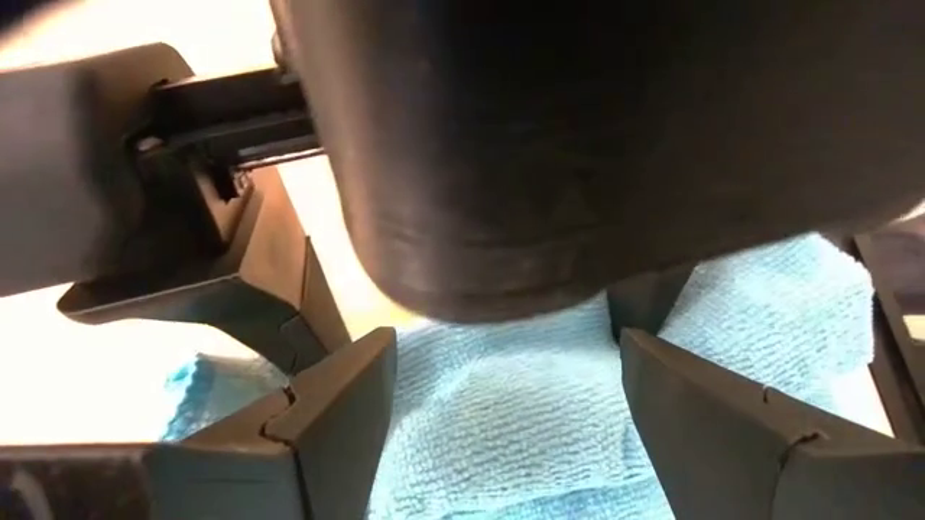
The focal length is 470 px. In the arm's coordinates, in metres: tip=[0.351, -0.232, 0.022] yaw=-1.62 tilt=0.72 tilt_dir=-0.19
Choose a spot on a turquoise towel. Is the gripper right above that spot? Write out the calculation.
Turquoise towel: at (497, 405)
Spot straight below the gripper: (509, 346)
Error right in the picture ≈ -0.003 m
Error up in the picture ≈ -0.013 m
Picture right, in the arm's axes = (cos(yaw), sin(yaw)) = (cos(-1.62), sin(-1.62)) = (-0.049, -0.999)
Picture up, in the arm's axes = (-sin(yaw), cos(yaw)) = (0.999, -0.049)
Move = error right × picture right + error up × picture up = -0.003 × (-0.049, -0.999) + (-0.013) × (0.999, -0.049) = (-0.013, 0.004) m
Goal = tip + move = (0.351, -0.232) + (-0.013, 0.004) = (0.338, -0.228) m
Distance to move = √((-0.013)² + 0.004²) = 0.014 m
Lined up (within 0.02 m)? 0.014 < 0.02, so yes
